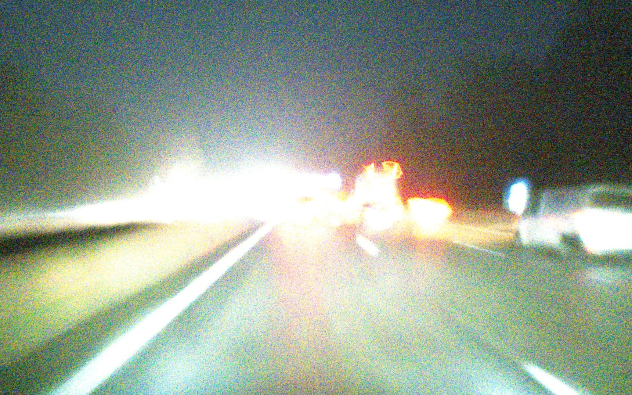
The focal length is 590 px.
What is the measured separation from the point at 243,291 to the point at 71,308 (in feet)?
10.7

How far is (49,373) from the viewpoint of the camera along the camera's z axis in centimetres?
519

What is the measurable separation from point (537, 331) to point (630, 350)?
1.05 meters

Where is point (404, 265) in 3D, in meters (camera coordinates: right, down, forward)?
(2.10, 1.54, 14.08)

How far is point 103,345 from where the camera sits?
618 cm

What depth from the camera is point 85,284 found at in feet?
25.7

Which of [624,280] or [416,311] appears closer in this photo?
[416,311]

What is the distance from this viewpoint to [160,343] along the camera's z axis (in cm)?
631

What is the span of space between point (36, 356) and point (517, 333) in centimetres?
524

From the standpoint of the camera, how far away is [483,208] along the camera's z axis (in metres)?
40.6

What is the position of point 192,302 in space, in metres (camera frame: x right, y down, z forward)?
(-1.83, 1.48, 8.82)

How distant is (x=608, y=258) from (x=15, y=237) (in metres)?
12.3

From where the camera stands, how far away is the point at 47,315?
21.4ft

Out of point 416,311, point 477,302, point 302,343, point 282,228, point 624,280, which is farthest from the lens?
point 282,228

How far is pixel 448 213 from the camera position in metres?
35.3

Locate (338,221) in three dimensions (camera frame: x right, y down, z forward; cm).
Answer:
(107, 108, 2880)

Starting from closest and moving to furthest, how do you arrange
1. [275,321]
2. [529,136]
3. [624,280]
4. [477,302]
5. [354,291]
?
[275,321] < [477,302] < [354,291] < [624,280] < [529,136]

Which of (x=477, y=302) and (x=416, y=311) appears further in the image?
(x=477, y=302)

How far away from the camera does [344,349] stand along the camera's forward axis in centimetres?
621

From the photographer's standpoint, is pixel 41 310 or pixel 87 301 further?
pixel 87 301

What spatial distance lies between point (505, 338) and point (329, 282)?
15.5 ft

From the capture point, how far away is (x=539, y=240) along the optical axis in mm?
17242

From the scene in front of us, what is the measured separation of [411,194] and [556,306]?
48.5 m
